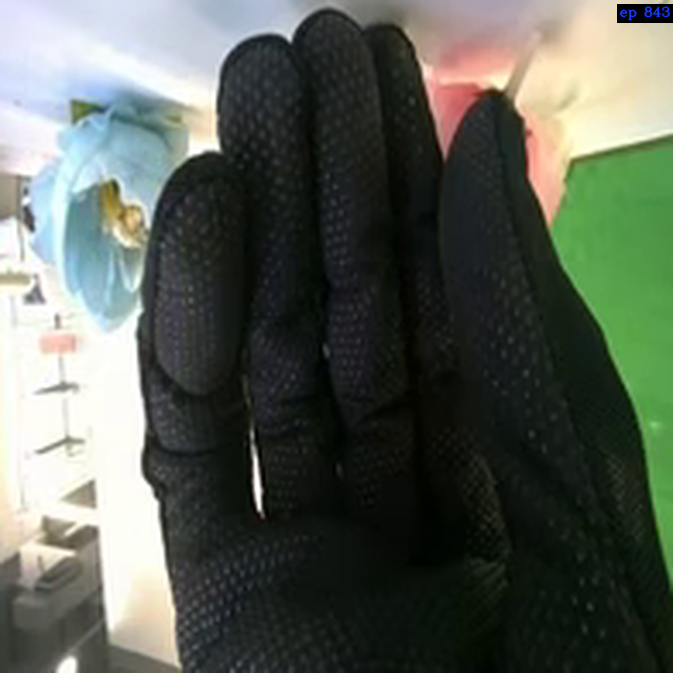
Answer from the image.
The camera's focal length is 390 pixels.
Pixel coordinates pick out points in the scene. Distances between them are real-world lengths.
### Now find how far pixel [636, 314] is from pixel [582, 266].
16.0 centimetres

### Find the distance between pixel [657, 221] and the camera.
99.0 centimetres

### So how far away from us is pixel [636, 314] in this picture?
103.2 centimetres

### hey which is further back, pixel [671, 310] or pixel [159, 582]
pixel [159, 582]

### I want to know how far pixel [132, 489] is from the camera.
314.3 centimetres

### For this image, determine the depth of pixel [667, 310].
100.3 centimetres

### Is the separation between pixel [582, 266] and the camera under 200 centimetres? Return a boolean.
true

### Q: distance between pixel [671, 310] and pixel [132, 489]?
337.9 centimetres

